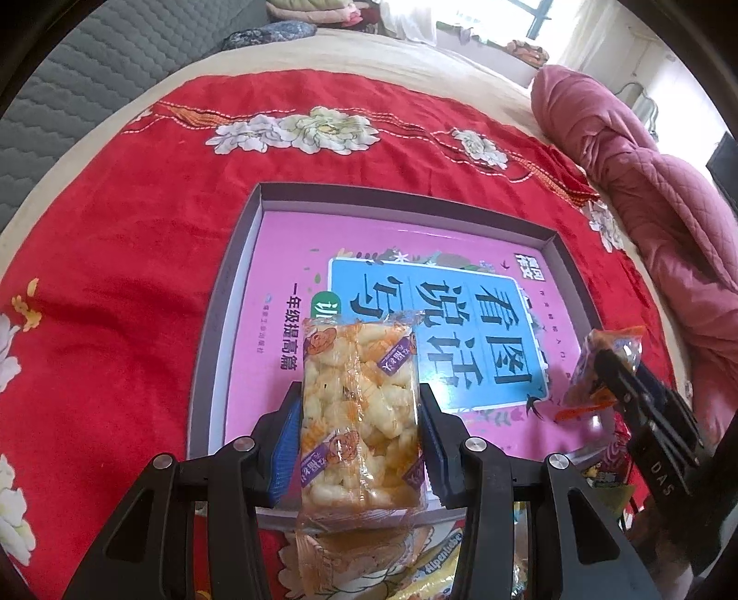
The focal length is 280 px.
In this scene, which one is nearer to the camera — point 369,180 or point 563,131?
point 369,180

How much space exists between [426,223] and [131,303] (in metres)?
0.245

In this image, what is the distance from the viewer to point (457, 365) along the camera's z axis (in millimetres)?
182

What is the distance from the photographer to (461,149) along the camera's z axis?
1.069 ft

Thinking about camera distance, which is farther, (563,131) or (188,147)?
(563,131)

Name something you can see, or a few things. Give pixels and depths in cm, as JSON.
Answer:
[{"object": "shallow grey box", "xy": [240, 259], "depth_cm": 17.8}]

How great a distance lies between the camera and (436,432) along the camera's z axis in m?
0.086

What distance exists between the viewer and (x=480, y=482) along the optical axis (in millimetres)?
61

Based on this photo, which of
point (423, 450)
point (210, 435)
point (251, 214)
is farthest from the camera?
point (251, 214)

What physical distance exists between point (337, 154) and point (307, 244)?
13.5cm

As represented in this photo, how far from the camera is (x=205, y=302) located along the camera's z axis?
16.1 cm

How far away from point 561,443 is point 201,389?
24.3cm

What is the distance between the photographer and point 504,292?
0.737ft

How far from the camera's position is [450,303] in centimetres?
20.6

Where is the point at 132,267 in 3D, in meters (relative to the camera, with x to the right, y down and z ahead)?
(-0.165, -0.034, 0.152)

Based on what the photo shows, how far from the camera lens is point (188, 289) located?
159 mm

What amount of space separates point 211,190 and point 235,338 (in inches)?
5.86

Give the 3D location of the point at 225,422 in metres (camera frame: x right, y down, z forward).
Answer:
(-0.076, 0.058, 0.136)
